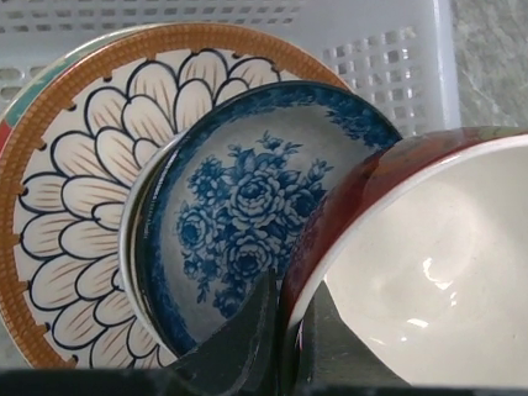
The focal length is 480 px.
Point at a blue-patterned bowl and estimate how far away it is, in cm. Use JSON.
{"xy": [247, 175], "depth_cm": 20.9}
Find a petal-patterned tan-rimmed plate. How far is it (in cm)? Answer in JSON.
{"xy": [79, 146], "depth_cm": 22.2}
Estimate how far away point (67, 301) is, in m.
0.23
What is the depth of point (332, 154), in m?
0.21
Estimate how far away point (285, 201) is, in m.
0.22
